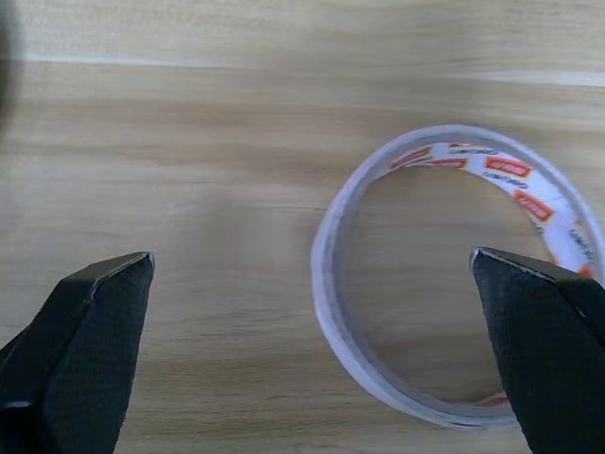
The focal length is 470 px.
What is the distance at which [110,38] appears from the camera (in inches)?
6.02

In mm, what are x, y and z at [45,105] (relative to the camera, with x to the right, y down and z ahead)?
(-80, -38, 141)

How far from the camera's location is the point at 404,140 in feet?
0.471

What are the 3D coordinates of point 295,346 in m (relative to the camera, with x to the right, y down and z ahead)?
(-0.002, 0.034, 0.132)

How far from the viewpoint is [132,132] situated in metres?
0.144

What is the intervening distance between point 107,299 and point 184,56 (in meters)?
0.108

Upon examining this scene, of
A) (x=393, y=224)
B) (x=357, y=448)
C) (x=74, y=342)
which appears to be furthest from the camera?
(x=393, y=224)

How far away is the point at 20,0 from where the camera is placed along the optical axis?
15.0 centimetres

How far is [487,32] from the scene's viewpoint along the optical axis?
18.4cm

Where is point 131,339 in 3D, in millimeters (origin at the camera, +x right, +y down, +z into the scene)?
(-32, 21, 85)

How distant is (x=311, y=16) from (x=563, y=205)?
4.16 inches

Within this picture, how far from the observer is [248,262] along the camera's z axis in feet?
0.450

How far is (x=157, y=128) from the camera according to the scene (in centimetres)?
14.6

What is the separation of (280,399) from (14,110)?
117mm

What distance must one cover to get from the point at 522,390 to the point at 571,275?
2.2cm

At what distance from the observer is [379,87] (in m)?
0.167

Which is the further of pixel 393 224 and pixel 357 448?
pixel 393 224

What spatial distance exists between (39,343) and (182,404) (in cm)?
6.9

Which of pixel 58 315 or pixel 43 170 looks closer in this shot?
pixel 58 315

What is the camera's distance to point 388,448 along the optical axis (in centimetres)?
12.9

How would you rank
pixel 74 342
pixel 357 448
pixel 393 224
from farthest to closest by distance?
pixel 393 224 → pixel 357 448 → pixel 74 342
